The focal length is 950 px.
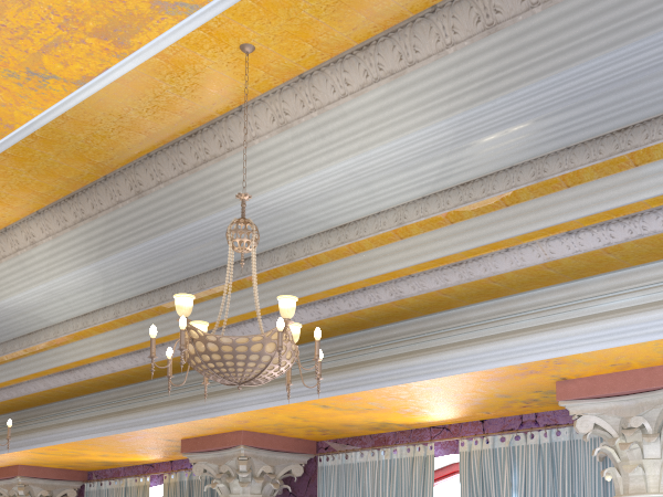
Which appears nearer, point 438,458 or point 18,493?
point 438,458

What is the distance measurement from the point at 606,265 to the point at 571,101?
1.21 m

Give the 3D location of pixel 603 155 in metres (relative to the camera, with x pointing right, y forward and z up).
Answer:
(1.54, 5.53, 0.51)

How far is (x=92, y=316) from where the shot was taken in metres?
9.21

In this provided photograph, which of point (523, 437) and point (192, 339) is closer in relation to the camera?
point (192, 339)

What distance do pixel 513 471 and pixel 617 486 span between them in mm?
1575

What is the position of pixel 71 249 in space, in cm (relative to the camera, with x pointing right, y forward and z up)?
(-227, 861, -3)

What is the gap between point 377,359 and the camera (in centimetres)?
745

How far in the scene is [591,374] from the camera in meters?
6.80

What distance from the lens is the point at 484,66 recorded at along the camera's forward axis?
561 centimetres

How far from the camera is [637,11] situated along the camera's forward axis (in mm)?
5005

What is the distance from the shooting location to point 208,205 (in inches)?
290

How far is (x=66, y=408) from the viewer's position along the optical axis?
1117cm

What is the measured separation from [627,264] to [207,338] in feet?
9.18

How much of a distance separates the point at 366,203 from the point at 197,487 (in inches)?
235

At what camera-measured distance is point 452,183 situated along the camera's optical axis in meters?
6.30

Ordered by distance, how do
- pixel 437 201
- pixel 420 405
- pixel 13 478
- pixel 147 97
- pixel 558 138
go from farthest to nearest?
pixel 13 478, pixel 420 405, pixel 147 97, pixel 437 201, pixel 558 138

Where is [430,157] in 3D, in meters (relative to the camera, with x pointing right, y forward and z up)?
(0.63, 6.28, 0.56)

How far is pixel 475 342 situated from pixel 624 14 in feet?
8.18

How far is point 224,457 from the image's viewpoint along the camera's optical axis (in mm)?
9861

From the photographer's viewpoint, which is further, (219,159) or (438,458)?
(438,458)

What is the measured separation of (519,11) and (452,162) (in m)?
1.11

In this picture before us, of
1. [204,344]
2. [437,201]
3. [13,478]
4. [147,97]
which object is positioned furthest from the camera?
[13,478]
